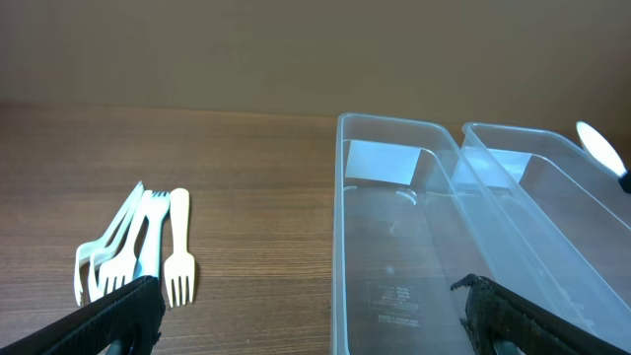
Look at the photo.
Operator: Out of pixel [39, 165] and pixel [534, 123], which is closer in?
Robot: pixel [39, 165]
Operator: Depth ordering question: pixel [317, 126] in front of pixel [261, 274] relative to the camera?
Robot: no
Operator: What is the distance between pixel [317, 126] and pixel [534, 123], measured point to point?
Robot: approximately 18.5 in
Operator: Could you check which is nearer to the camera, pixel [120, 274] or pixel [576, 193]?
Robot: pixel [120, 274]
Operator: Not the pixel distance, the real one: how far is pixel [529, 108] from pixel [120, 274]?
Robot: approximately 29.4 in
